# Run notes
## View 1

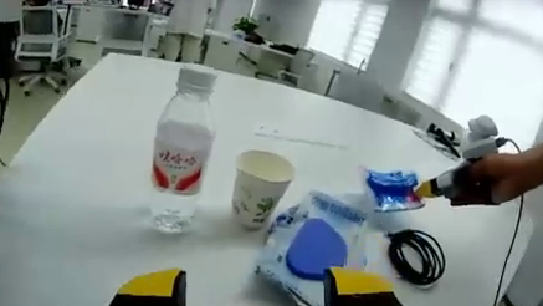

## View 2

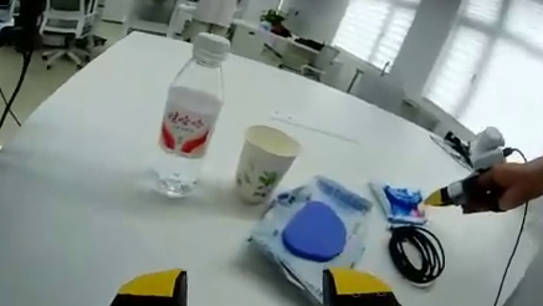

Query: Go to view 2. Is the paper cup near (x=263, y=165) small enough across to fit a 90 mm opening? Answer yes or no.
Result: yes
